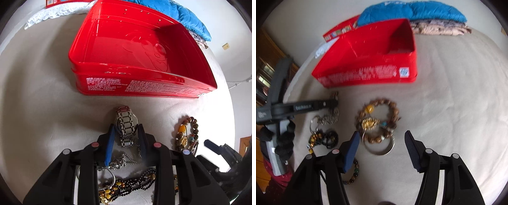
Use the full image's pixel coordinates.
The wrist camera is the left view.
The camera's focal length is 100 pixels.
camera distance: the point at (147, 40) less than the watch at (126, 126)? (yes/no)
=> no
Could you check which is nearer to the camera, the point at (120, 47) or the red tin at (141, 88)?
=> the red tin at (141, 88)
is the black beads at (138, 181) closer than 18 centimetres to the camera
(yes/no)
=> yes
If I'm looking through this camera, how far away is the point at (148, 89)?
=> ~11.9 centimetres
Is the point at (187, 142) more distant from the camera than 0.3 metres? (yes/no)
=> no
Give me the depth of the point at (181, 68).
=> ~20.4 centimetres
